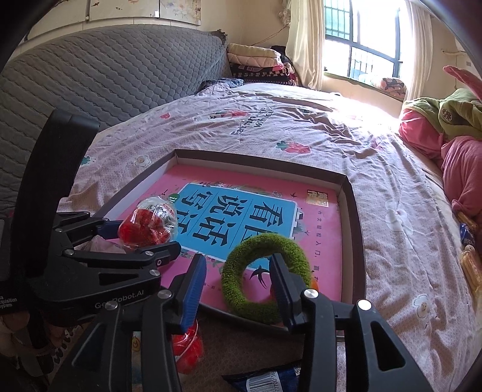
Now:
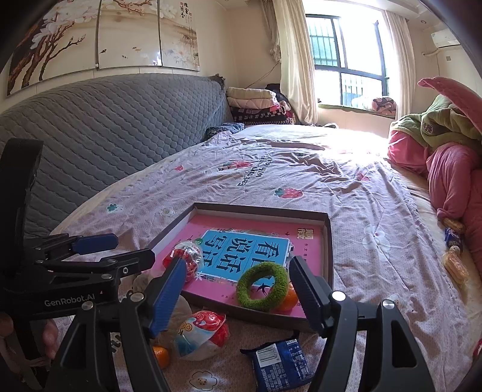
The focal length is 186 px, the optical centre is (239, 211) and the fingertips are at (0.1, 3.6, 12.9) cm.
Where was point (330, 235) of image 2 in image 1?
[352, 202]
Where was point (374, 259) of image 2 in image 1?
[402, 244]
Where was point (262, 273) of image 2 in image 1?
[262, 252]
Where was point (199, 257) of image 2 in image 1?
[173, 222]
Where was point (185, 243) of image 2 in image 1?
[153, 200]
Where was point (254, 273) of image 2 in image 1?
[248, 252]
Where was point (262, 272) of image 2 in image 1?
[261, 250]
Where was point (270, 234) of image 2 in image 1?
[271, 194]
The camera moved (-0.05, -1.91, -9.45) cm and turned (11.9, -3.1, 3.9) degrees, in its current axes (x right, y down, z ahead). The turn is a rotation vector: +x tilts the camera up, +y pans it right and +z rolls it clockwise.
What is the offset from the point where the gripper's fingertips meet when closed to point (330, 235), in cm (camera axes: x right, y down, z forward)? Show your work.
Same point in image 1: (352, 202)
Lens distortion: too large to triangulate
Depth by eye ~ 28.5 cm
Right of the camera ~ 15.4 cm
Down from the camera ~ 4.0 cm
From the fingertips = (right, down, depth) - fingertips = (15.4, 4.0, 28.5) - (0.1, 3.6, 12.9) = (15.3, 0.4, 15.6) cm
Between the fingers? no
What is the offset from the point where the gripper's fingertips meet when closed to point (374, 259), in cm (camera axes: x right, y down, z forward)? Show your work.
Same point in image 1: (402, 244)
Lens distortion: too large to triangulate
Depth by eye ~ 24.1 cm
Right of the camera ~ 22.7 cm
Down from the camera ~ 8.0 cm
From the fingertips = (right, down, depth) - fingertips = (22.7, 8.0, 24.1) - (0.1, 3.6, 12.9) = (22.6, 4.4, 11.2) cm
Between the fingers? no
